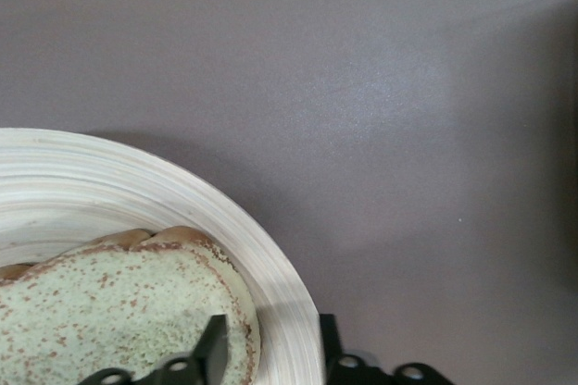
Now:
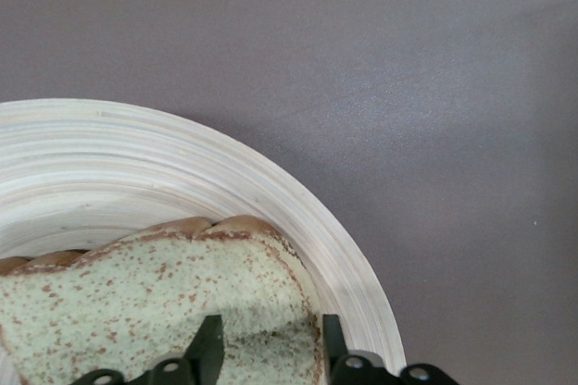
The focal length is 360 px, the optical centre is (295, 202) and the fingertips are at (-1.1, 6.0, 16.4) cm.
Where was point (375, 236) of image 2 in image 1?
[312, 237]
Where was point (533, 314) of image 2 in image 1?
[461, 303]
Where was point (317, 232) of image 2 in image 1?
[244, 239]
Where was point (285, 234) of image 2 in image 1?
[217, 242]
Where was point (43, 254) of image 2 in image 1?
out of view
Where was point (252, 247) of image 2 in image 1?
[183, 256]
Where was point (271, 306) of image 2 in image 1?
[204, 308]
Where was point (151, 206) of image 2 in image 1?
[94, 221]
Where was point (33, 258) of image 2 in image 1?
out of view
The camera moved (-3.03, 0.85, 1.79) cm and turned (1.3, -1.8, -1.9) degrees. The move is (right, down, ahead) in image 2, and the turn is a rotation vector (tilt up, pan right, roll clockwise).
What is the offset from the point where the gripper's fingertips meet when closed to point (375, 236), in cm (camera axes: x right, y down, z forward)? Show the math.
In image 1: (312, 237)
Lens distortion: small
Without the rotation = (312, 237) rotated by (-1.3, 1.8, 1.9) degrees = (322, 246)
Shift in x = 322 − 375 = -53 px
Pixels from centre = 322 − 295 = 27 px
Depth = (focal length × move right − pixels from centre × move ahead) ÷ shift = (360 × (-3.03) − 27 × 1.79) ÷ (-53) = (-1090.8 − 48.33) ÷ (-53) = -1139.13 ÷ (-53) = 21.5 cm
Right of the camera = (x − centre x) × depth ÷ focal length = (375 − 295) × 21.5 ÷ 360 = 4.8 cm
Down from the camera = (y − centre y) × depth ÷ focal length = (236 − 202) × 21.5 ÷ 360 = 2.0 cm
Offset = (right, down, depth) − fingertips = (4.8, 2.0, 21.5) − (-1.1, 6.0, 16.4) = (5.9, -4.0, 5.1) cm
Between the fingers? no
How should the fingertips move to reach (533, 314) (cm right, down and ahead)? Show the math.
In image 1: (461, 303)
Lens distortion: small
Without the rotation = (461, 303) rotated by (-1.3, 1.8, 1.9) degrees = (472, 319)
Shift in x = 472 − 533 = -61 px
Pixels from centre = 472 − 295 = 177 px
Depth = (focal length × move right − pixels from centre × move ahead) ÷ shift = (360 × (-3.03) − 177 × 1.79) ÷ (-61) = (-1090.8 − 316.83) ÷ (-61) = -1407.63 ÷ (-61) = 23.1 cm
Right of the camera ≈ 15.4 cm
Down from the camera ≈ 7.3 cm
Offset = (right, down, depth) − fingertips = (15.4, 7.3, 23.1) − (-1.1, 6.0, 16.4) = (16.5, 1.3, 6.7) cm
Between the fingers? no
